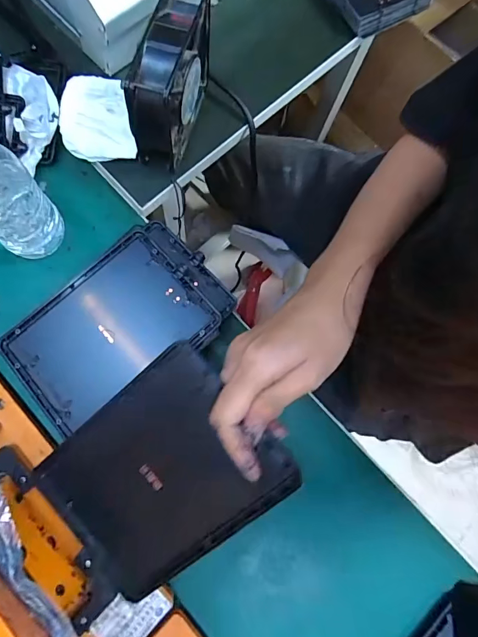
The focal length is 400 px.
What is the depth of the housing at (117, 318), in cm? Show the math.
Edges: (32, 393), (203, 257)
Physical span: about 19.7 cm
Span in the image = sqrt((203 - 32)^2 + (393 - 257)^2) = 218 px
Distance = focal length * physical span / span in the image = 400 * 19.7 / 218 = 36.1 cm
